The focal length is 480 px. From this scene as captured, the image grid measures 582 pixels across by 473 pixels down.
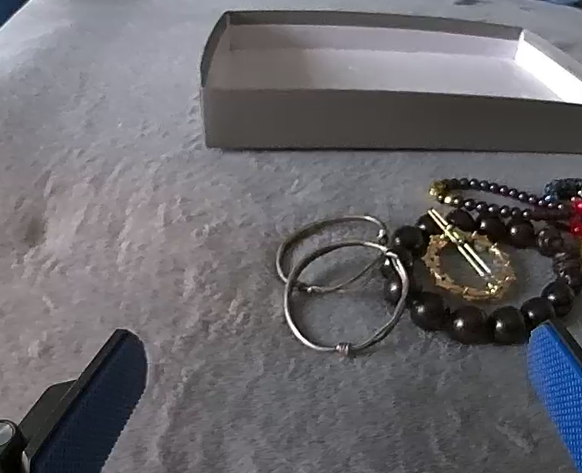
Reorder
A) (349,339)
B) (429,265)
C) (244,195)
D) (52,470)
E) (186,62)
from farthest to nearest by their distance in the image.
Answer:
1. (186,62)
2. (244,195)
3. (429,265)
4. (349,339)
5. (52,470)

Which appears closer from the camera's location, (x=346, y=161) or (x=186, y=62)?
(x=346, y=161)

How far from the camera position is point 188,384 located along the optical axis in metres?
0.146

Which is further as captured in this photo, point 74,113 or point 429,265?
point 74,113

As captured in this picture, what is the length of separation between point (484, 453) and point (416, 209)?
12.7cm

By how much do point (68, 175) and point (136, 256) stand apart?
0.084 meters

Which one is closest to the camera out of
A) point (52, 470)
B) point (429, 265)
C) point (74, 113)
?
point (52, 470)

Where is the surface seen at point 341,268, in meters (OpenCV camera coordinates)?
(0.020, 0.013, 0.193)

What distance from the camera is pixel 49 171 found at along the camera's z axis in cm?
24.0

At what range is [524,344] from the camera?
0.518 feet

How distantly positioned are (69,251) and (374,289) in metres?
0.132

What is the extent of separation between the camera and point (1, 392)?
13.4 centimetres

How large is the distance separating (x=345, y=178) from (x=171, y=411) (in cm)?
15.1

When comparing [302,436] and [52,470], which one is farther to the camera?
[302,436]

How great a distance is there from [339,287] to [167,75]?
0.812ft

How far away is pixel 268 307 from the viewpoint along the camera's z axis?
0.573ft

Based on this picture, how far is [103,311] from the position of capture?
0.169 meters

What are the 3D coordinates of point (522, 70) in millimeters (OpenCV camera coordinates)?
(215, -154, 389)

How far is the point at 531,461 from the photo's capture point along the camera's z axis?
0.395 feet

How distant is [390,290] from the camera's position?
176 millimetres

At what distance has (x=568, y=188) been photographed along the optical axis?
0.762ft

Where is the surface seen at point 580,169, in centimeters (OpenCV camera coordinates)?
(18.2, -4.0, 25.8)

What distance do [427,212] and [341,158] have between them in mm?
61
